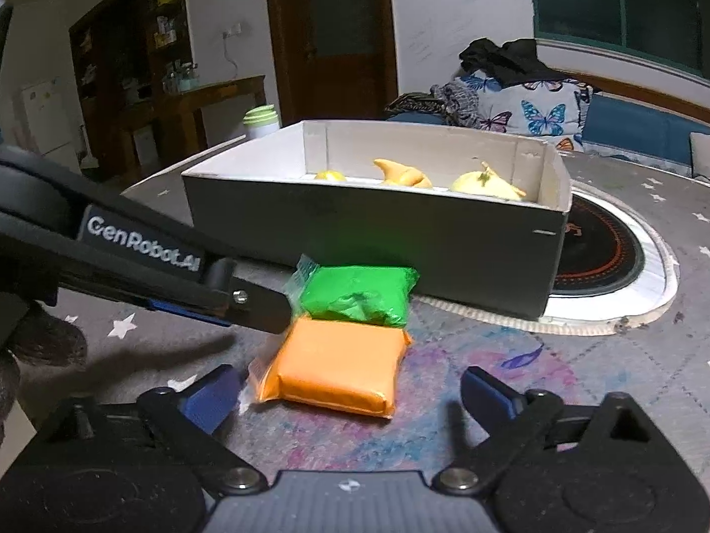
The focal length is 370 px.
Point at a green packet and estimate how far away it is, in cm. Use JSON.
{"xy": [353, 293], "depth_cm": 20.1}
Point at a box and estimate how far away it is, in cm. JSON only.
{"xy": [486, 252], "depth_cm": 19.6}
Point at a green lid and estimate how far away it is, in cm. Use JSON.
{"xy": [264, 115], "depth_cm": 58.2}
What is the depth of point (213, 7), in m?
2.060
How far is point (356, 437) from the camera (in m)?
0.152
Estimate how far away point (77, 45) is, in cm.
280.2
